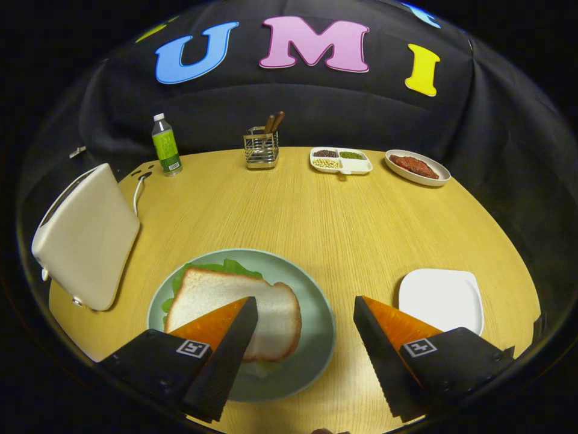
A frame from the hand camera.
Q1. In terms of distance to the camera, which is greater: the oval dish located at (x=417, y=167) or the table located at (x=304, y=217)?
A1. The oval dish, I'd say.

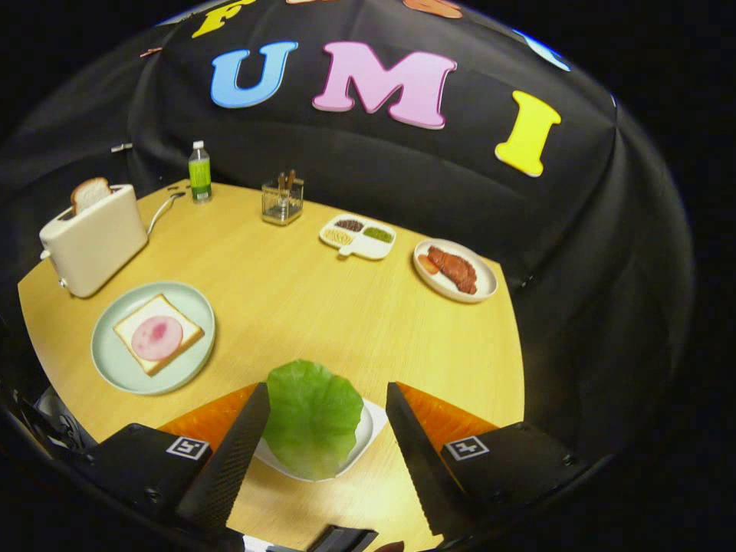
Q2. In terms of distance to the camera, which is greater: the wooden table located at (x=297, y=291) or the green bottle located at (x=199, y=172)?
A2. The green bottle, I'd say.

